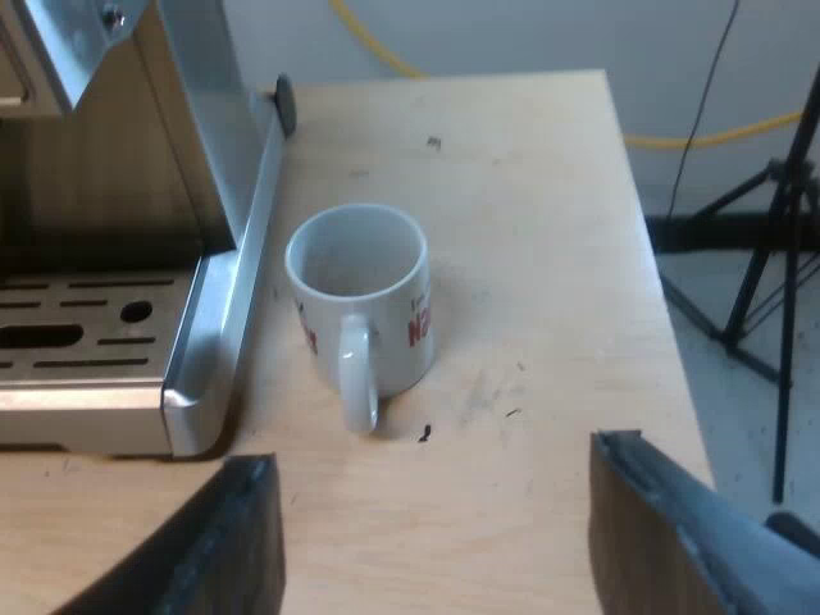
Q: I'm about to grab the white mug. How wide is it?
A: Best guess: 3.0 inches.
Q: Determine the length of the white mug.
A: I'd guess 4.8 inches.
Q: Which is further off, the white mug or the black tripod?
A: My answer is the black tripod.
